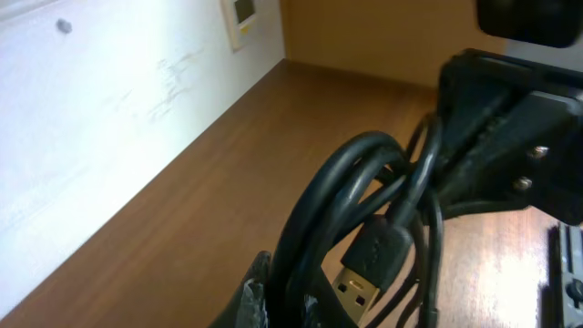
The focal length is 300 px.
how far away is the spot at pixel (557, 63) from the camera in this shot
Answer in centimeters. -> Somewhere near 14.2 cm.
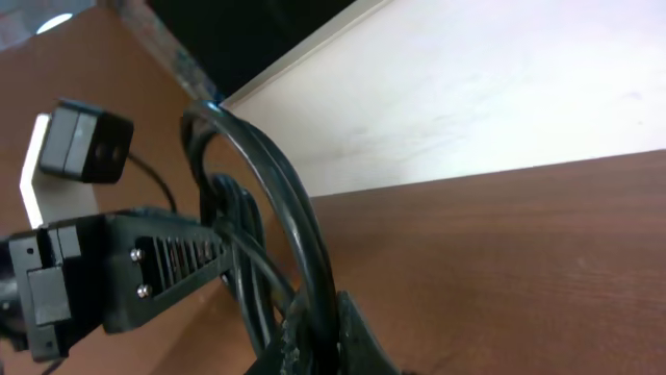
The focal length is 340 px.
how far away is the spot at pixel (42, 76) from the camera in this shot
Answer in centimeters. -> Somewhere near 79.9 cm.
